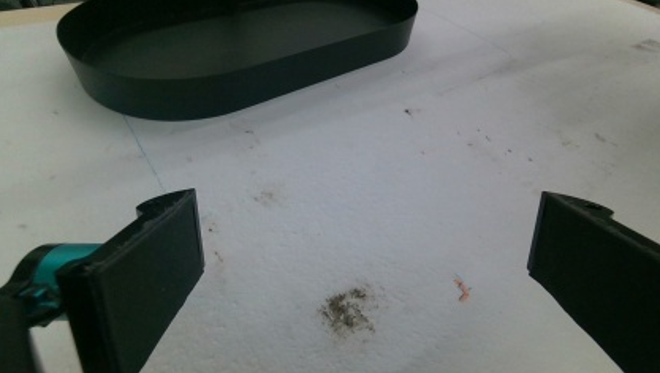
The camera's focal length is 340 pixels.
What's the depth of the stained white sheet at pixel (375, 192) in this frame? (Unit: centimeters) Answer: Estimated at 19.6 centimeters.
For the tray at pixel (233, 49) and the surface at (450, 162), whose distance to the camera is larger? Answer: The tray at pixel (233, 49).
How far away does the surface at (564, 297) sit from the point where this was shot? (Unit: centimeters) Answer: The surface at (564, 297) sits about 8.3 centimeters away.
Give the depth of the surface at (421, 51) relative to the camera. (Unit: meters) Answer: Somewhere near 0.320 meters.
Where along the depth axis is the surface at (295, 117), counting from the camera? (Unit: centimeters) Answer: It's roughly 23.4 centimeters from the lens.
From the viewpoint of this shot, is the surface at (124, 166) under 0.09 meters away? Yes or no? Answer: no
